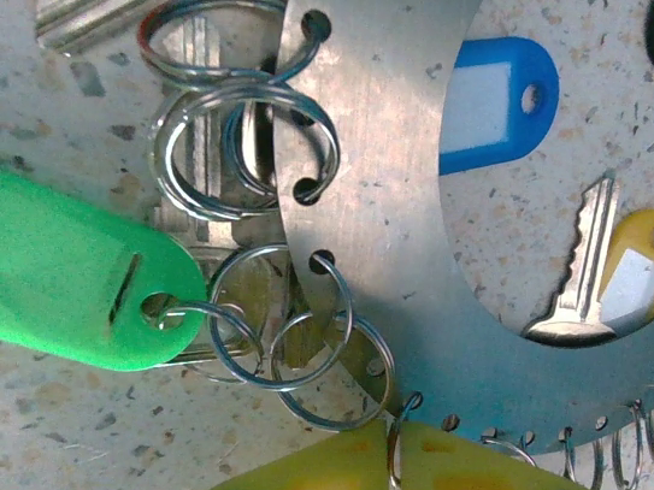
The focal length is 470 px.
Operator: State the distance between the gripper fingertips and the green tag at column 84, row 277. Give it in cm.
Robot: 6.2
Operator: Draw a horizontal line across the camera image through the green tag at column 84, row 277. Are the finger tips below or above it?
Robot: below
